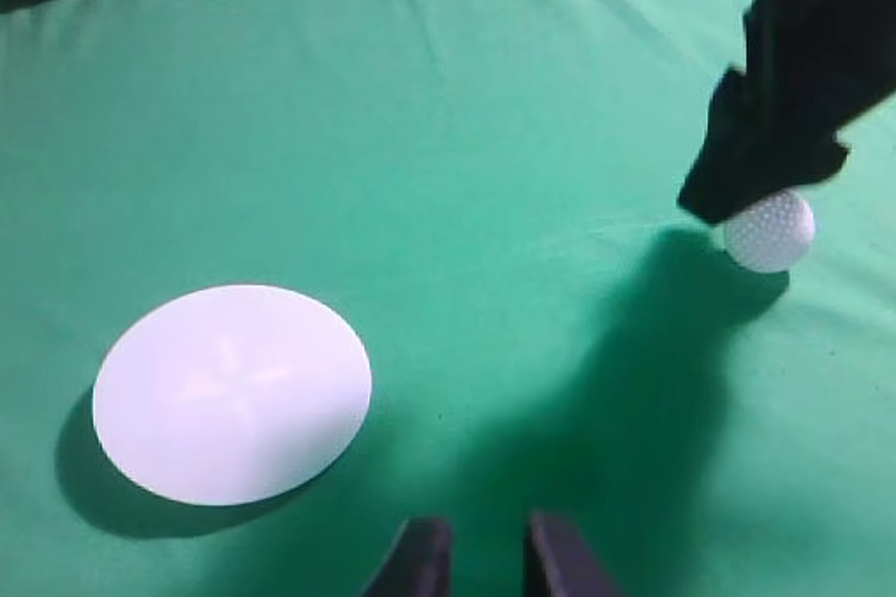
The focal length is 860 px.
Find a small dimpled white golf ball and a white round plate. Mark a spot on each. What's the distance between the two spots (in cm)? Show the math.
Small dimpled white golf ball: at (770, 235), depth ≈ 38.7 cm
White round plate: at (235, 391), depth ≈ 38.1 cm
Gap in the image plane ≈ 24.7 cm
Depth gap = 38.7 - 38.1 = 0.6 cm
Straight-line distance = √(gap in the image plane² + depth gap²) = √(24.7² + 0.6²) = 24.7 cm
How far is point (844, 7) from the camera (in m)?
0.27
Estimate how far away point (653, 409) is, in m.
0.37
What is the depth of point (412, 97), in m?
0.52
